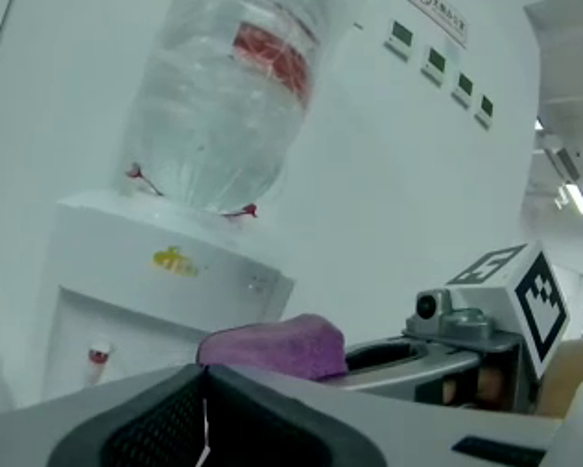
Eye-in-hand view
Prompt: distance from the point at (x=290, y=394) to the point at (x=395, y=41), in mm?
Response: 815 mm.

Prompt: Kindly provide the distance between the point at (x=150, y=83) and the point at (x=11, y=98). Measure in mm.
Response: 355 mm.

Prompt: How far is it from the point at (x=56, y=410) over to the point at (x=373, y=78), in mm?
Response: 764 mm.

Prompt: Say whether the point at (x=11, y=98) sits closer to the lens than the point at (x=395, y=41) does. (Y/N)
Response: Y.

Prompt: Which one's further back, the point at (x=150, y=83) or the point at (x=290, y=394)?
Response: The point at (x=150, y=83).

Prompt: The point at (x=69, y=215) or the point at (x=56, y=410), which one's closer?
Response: The point at (x=56, y=410).

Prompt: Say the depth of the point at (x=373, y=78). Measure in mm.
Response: 635 mm.

